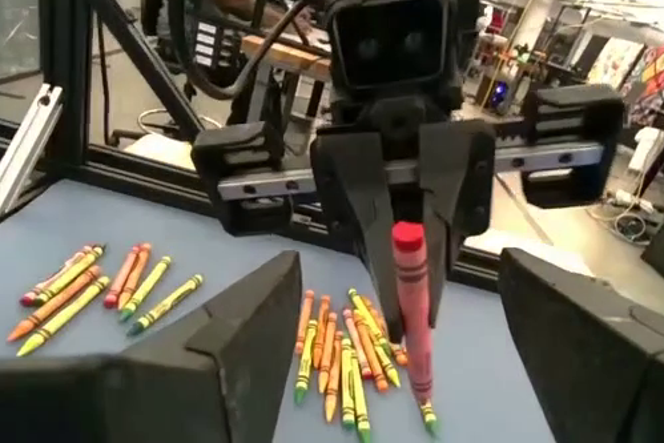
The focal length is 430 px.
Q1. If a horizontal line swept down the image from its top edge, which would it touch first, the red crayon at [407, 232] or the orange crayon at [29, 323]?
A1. The red crayon.

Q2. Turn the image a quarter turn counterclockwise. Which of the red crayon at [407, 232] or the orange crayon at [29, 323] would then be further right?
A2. The orange crayon.

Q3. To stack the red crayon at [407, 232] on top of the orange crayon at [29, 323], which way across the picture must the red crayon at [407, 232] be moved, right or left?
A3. Left.

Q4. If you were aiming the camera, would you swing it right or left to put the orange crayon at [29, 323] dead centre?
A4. Left.

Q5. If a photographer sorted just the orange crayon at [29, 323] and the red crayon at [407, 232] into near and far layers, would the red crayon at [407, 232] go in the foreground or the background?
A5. The foreground.

